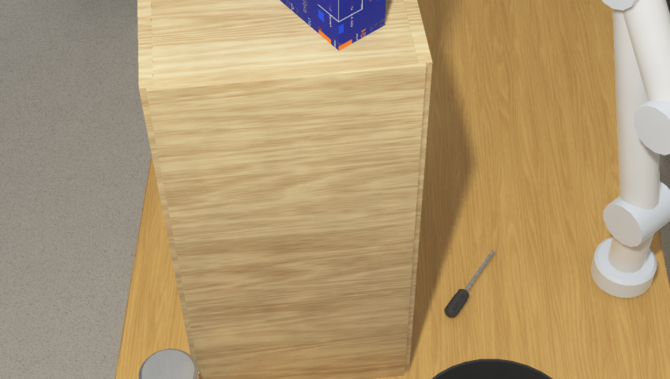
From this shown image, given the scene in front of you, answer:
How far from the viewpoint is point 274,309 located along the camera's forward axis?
128.9 cm

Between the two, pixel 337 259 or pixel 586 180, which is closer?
pixel 337 259

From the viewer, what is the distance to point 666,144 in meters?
1.251

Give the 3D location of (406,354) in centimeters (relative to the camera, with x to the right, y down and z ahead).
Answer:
(8.5, 19.7, 140.0)

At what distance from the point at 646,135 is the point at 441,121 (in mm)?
470

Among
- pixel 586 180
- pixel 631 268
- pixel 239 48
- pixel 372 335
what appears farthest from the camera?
pixel 586 180

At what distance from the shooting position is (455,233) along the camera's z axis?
5.146 feet

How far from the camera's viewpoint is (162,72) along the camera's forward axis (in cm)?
102.7

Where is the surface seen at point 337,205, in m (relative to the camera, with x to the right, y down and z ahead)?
(0.003, 0.016, 1.163)

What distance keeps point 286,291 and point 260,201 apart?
15.7cm

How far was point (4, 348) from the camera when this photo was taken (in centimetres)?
220.9

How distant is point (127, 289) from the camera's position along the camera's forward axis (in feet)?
7.525

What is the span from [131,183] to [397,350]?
3.976 ft

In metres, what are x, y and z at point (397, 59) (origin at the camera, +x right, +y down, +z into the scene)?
(0.055, -0.115, 1.035)

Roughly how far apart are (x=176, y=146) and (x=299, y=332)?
345 millimetres

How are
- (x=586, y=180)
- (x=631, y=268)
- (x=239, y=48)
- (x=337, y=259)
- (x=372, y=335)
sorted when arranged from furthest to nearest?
(x=586, y=180) > (x=631, y=268) > (x=372, y=335) > (x=337, y=259) > (x=239, y=48)

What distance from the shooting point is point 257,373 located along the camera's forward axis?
4.548ft

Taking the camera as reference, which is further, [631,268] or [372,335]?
[631,268]

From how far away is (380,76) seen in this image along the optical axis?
40.67 inches

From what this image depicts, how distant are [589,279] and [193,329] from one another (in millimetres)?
535

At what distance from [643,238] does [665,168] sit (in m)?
1.140

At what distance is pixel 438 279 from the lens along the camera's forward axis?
1520mm

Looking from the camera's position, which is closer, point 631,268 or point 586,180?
point 631,268
